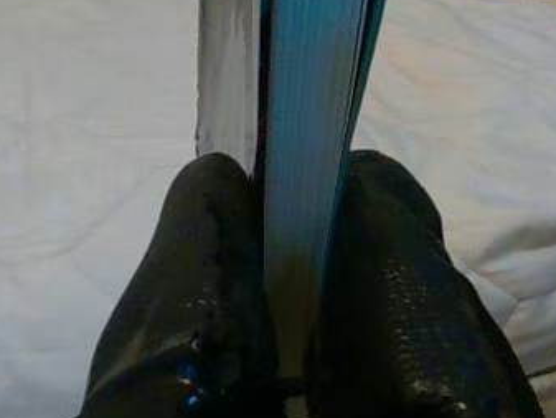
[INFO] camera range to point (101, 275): 14.8 in
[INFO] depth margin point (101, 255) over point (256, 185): 12.2 in
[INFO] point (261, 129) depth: 2.7 in
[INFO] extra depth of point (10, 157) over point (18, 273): 2.7 in
